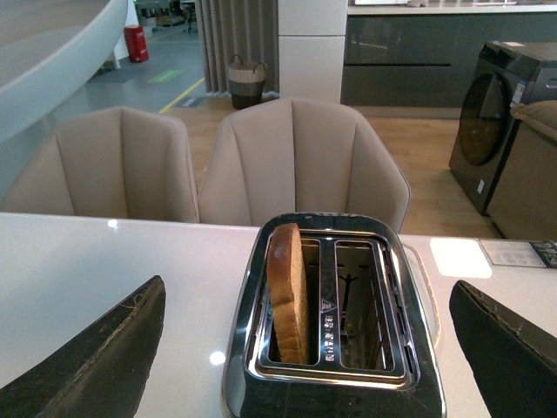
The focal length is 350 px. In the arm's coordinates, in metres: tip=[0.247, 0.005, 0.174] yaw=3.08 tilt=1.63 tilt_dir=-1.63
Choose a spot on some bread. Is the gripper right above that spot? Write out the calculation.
Bread: pixel (287, 291)
Spot straight below the gripper: below the image
Error right in the image: about -0.004 m
Error up in the image: about 0.119 m
Image right, in the arm's axes = (cos(yaw), sin(yaw)) = (cos(3.08), sin(3.08)) = (-0.998, 0.062)
Image up, in the arm's axes = (-sin(yaw), cos(yaw)) = (-0.062, -0.998)
Move = error right * image right + error up * image up = -0.004 * (-0.998, 0.062) + 0.119 * (-0.062, -0.998) = (-0.003, -0.119) m
Goal = tip + move = (0.247, 0.005) + (-0.003, -0.119) = (0.244, -0.114) m
Distance to move = sqrt((-0.003)^2 + (-0.119)^2) = 0.119 m
Lined up (within 0.02 m)? 0.119 >= 0.02, so no
